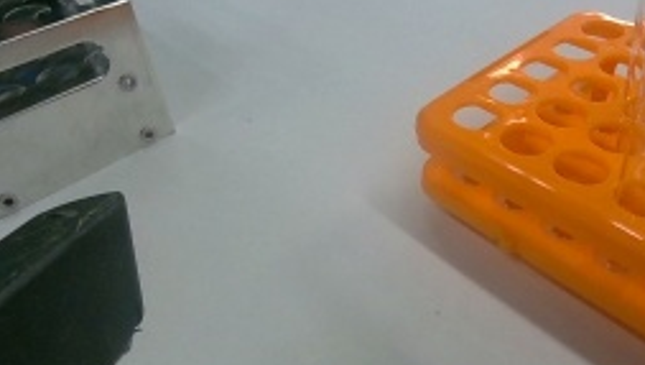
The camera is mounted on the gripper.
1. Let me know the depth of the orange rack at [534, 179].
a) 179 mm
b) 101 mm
a) 179 mm
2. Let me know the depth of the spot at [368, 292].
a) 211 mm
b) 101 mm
a) 211 mm
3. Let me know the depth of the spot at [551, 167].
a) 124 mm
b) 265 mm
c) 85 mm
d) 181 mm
d) 181 mm
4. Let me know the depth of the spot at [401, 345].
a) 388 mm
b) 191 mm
b) 191 mm
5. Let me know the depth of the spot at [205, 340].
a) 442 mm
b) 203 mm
b) 203 mm
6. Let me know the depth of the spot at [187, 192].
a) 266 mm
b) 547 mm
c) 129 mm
a) 266 mm
